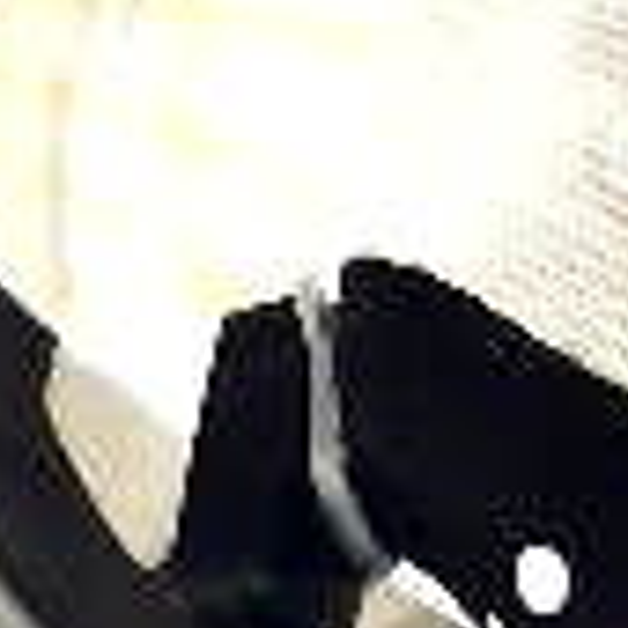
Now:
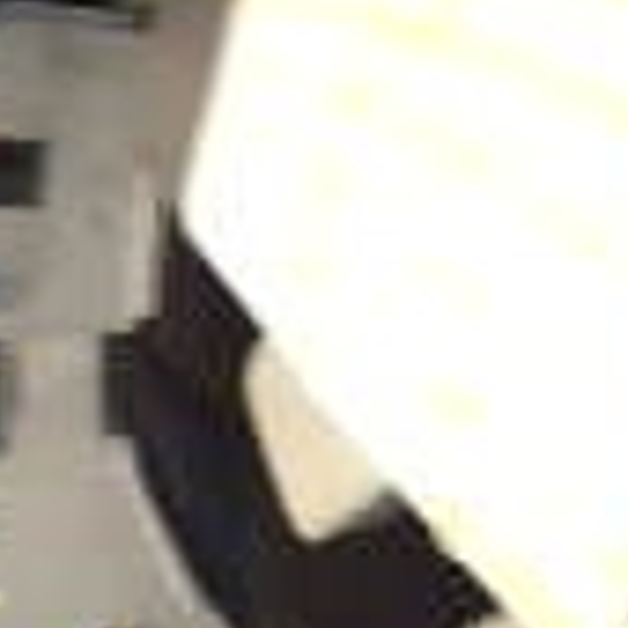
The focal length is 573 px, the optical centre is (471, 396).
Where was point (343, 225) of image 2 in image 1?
[76, 140]
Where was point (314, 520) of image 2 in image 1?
[147, 540]
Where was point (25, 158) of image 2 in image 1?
out of view
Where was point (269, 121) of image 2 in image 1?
[0, 64]
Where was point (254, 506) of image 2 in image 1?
[95, 548]
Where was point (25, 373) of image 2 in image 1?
out of view
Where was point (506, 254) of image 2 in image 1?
[245, 96]
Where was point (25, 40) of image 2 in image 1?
out of view
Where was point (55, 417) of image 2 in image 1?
out of view
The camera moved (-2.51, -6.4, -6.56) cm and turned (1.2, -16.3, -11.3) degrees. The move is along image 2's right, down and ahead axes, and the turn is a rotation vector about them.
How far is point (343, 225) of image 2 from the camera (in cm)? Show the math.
Match in image 1: (76, 140)
Lens distortion: too large to triangulate
Depth by eye ~ 43.0 cm
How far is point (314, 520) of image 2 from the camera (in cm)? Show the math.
Match in image 1: (147, 540)
Lens distortion: too large to triangulate
Depth by eye ~ 115.1 cm
